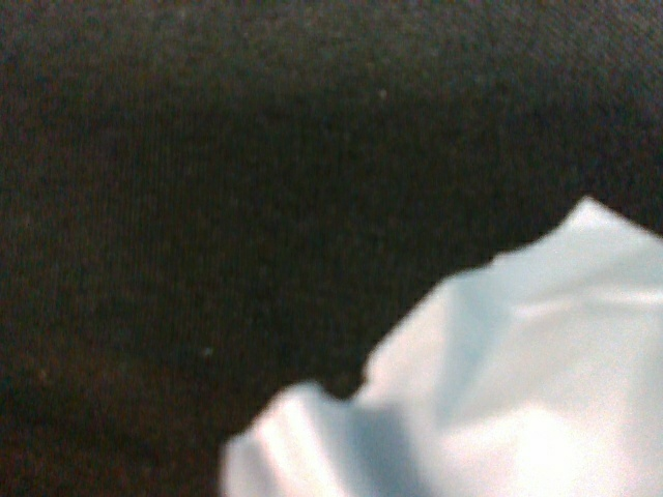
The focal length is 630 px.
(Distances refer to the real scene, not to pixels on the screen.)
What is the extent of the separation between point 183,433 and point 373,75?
42 mm

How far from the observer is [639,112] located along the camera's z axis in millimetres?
65

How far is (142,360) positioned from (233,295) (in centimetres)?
1.2

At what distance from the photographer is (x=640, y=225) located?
0.065 m

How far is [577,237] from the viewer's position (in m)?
0.066

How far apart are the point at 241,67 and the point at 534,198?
33 mm

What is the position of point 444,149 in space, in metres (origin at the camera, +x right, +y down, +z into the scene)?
(0.012, -0.010, 0.066)

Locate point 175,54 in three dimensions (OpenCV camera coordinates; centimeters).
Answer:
(-1.6, -2.0, 6.6)

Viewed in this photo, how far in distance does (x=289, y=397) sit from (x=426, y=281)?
1.9cm

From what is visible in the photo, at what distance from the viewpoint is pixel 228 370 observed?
66mm

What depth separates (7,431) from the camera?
66 mm

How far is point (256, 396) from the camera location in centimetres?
6.6

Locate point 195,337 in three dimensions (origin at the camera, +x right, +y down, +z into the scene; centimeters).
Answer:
(-1.4, 0.9, 6.6)

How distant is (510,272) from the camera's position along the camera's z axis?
6.6 centimetres

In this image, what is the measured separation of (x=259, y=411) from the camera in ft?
0.216

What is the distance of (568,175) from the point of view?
6.5 cm
